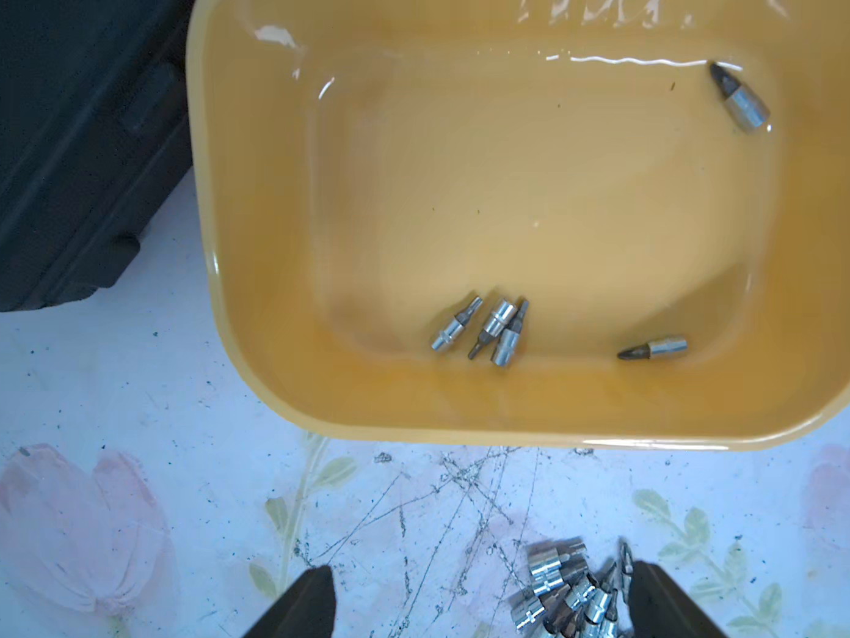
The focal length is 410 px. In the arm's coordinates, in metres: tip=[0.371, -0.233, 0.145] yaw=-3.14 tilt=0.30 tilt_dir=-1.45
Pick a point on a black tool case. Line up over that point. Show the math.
Black tool case: pixel (47, 146)
Where the gripper would land: (490, 414)
Error right in the image ≈ -0.153 m
Error up in the image ≈ 0.110 m
Image right, in the arm's axes = (cos(yaw), sin(yaw)) = (cos(-3.14), sin(-3.14)) = (-1.000, -0.002)
Image up, in the arm's axes = (-sin(yaw), cos(yaw)) = (0.002, -1.000)
Move = error right × image right + error up × image up = -0.153 × (-1.000, -0.002) + 0.110 × (0.002, -1.000) = (0.153, -0.110) m
Target = tip + move = (0.371, -0.233) + (0.153, -0.110) = (0.524, -0.343) m
Distance to move = √(0.153² + (-0.110)²) = 0.188 m
Lined up before moving (within 0.02 m)? 0.188 ≥ 0.02, so no
